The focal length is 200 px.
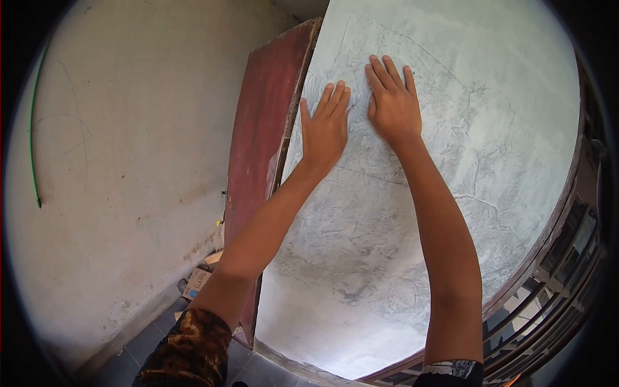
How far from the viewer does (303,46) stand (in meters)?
0.343

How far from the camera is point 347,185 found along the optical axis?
0.394 metres

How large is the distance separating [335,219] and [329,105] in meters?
0.239

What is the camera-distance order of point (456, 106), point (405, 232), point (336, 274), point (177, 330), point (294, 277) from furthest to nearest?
point (294, 277), point (336, 274), point (405, 232), point (456, 106), point (177, 330)

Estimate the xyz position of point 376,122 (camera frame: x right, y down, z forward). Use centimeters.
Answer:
(10.9, -12.1, 28.8)

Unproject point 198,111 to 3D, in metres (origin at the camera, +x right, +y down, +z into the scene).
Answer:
(-0.744, -0.582, 1.089)

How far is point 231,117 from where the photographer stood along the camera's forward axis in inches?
54.61

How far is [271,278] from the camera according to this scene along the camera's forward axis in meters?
0.611

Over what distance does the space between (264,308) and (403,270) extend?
59.5 cm

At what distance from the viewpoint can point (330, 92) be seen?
32.5 cm

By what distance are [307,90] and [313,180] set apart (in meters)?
0.185

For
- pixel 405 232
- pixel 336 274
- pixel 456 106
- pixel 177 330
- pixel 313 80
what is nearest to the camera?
pixel 177 330

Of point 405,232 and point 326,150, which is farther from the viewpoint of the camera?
point 405,232

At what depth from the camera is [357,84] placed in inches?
12.13

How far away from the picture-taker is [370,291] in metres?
0.464

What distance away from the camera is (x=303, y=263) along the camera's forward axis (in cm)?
52.0

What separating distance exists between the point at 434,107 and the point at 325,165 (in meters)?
0.226

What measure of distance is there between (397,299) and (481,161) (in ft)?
1.287

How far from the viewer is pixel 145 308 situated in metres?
1.029

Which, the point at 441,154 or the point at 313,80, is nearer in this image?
the point at 441,154

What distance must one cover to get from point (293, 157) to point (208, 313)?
33.6 centimetres

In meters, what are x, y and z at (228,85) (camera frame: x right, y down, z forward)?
(-0.596, -0.833, 1.195)

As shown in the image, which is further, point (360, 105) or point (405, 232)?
point (405, 232)
